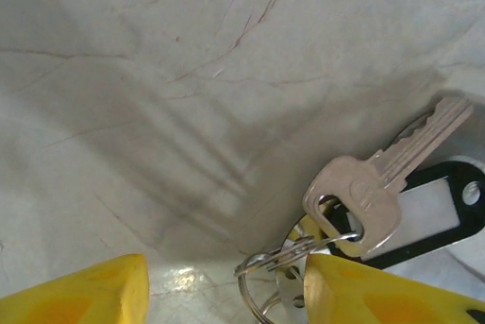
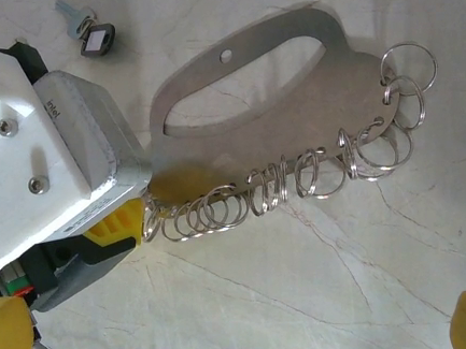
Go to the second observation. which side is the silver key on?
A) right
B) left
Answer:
B
